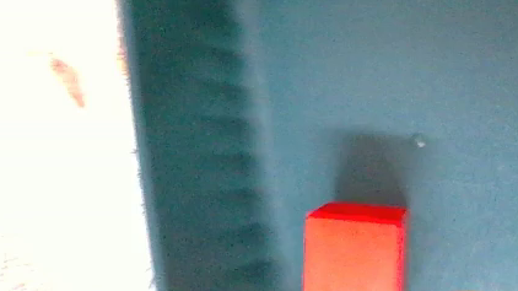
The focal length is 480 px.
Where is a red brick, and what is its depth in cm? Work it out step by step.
Position in the image: (355, 273)
Opposite edges: (302, 275), (403, 279)
Apparent span = √((403 - 302)² + (279 - 275)²) = 101 px
Real span ≈ 3.4 cm
Depth = focal length · real span / apparent span = 480 · 3.4 / 101 = 16.2 cm
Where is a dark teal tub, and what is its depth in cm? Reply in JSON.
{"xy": [195, 147], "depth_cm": 19.0}
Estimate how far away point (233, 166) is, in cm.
20.4
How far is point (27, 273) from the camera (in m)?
0.312
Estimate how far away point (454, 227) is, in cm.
17.0
